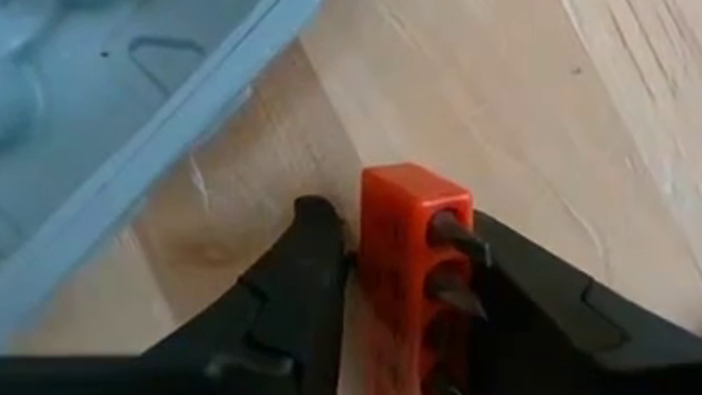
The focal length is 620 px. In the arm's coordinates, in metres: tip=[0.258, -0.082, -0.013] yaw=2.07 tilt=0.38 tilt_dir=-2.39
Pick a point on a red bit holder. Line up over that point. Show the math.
Red bit holder: at (422, 249)
Going straight down, the gripper lands at: (403, 232)
Offset right in the image ≈ 0.003 m
Offset up in the image ≈ 0.001 m
Image right, in the arm's axes = (cos(yaw), sin(yaw)) = (cos(2.07), sin(2.07)) = (-0.479, 0.878)
Image up, in the arm's axes = (-sin(yaw), cos(yaw)) = (-0.878, -0.479)
Move = offset right × image right + offset up × image up = 0.003 × (-0.479, 0.878) + 0.001 × (-0.878, -0.479) = (-0.002, 0.002) m
Goal = tip + move = (0.258, -0.082) + (-0.002, 0.002) = (0.256, -0.080) m
Distance to move = √((-0.002)² + 0.002²) = 0.003 m
Lined up before the move (within 0.02 m)? 0.003 < 0.02, so yes
